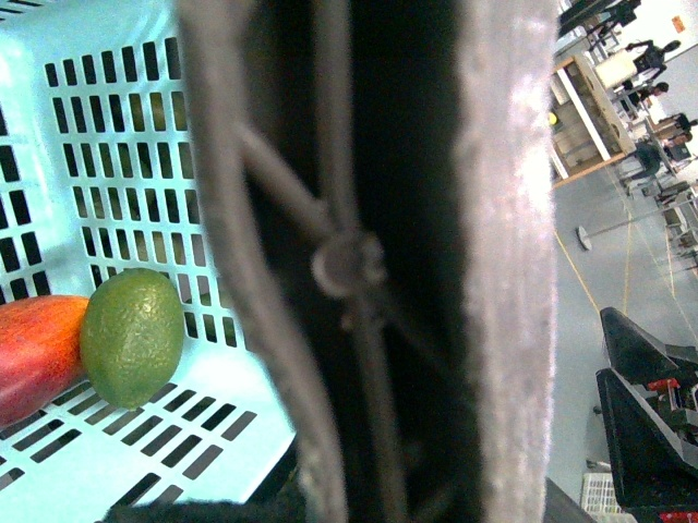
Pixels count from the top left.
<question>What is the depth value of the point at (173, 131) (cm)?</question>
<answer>25.8</answer>
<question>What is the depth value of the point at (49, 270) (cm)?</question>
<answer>29.9</answer>
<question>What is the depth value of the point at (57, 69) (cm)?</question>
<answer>27.4</answer>
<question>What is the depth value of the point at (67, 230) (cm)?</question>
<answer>30.3</answer>
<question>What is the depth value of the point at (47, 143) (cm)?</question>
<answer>29.0</answer>
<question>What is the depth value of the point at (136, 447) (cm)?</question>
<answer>24.9</answer>
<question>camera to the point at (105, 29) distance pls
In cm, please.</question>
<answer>25.3</answer>
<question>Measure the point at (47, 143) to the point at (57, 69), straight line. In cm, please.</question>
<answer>4.9</answer>
